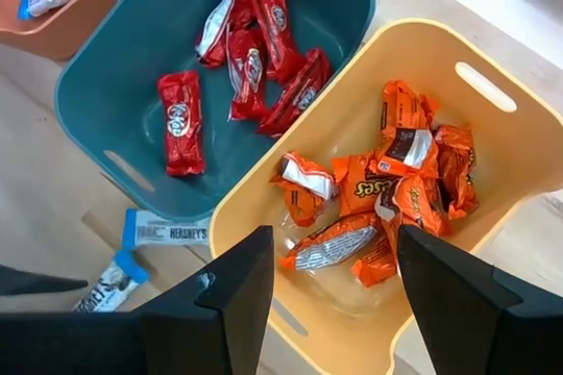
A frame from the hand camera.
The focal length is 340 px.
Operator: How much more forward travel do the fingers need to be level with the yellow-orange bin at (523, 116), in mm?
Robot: About 114 mm, forward only.
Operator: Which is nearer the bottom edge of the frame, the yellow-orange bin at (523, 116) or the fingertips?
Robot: The fingertips are nearer the bottom of the frame than the yellow-orange bin at (523, 116).
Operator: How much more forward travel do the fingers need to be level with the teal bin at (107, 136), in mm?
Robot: About 151 mm, forward only.
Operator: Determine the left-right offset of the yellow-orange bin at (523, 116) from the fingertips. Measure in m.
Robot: 0.119 m right, approximately.
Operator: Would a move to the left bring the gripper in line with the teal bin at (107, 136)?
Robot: Yes
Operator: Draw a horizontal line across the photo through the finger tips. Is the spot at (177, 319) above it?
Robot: No.
